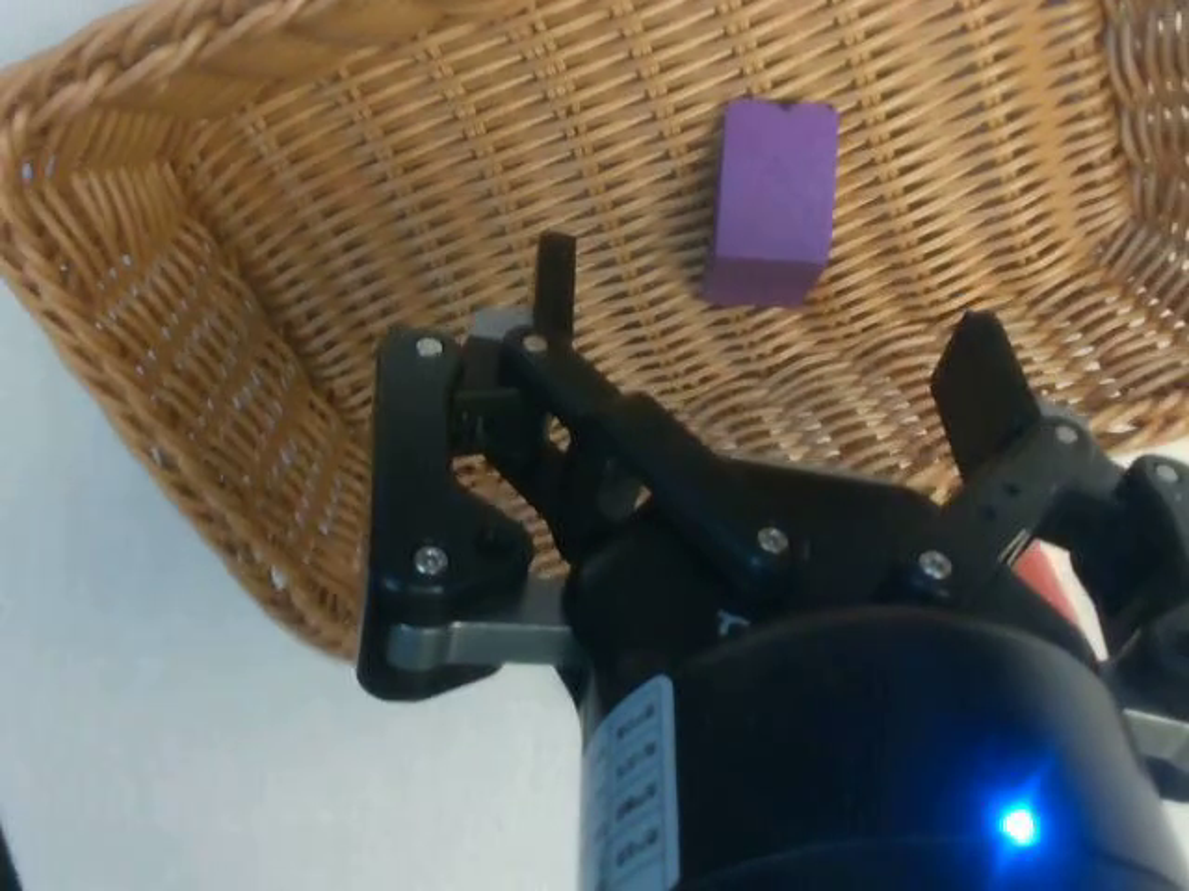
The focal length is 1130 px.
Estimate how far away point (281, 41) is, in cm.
25.7
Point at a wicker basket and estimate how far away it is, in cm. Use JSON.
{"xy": [223, 353], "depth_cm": 31.9}
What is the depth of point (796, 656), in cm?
11.6
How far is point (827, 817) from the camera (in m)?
0.101
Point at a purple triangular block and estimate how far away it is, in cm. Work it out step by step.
Position in the image: (771, 199)
Opposite edges: (761, 305), (785, 103)
Size in the image = sqrt((785 - 761)^2 + (305 - 103)^2) = 203 px
Real size ≈ 5.6 cm
Distance = focal length * real size / size in the image = 1130 * 5.6 / 203 = 31.2 cm
